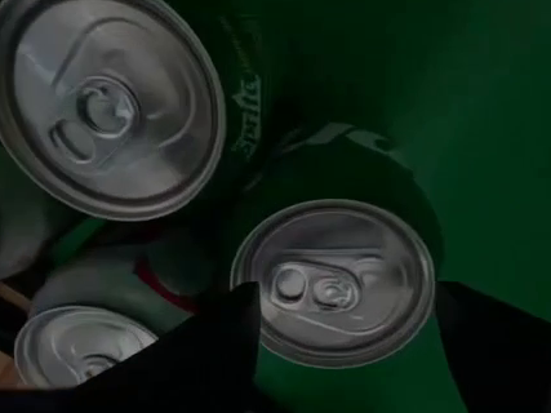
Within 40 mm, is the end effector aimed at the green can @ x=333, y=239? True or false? true
